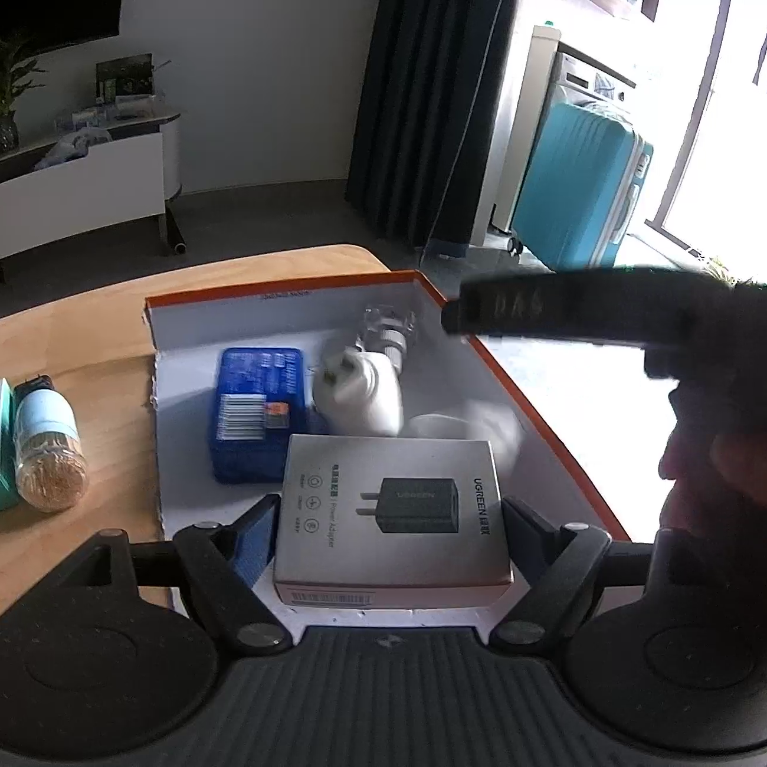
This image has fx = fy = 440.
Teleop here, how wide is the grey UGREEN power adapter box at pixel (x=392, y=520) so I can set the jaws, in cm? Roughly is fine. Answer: 7 cm or so.
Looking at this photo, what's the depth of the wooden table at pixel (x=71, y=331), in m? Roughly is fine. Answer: Approximately 0.32 m.
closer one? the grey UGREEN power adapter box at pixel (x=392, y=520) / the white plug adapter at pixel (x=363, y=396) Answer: The grey UGREEN power adapter box.
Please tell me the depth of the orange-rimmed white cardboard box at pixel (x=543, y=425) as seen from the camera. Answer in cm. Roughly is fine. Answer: About 26 cm.
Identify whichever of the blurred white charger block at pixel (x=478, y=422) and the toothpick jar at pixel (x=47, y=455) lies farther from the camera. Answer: That would be the blurred white charger block.
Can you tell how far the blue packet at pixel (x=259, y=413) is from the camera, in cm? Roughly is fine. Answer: Close to 25 cm.
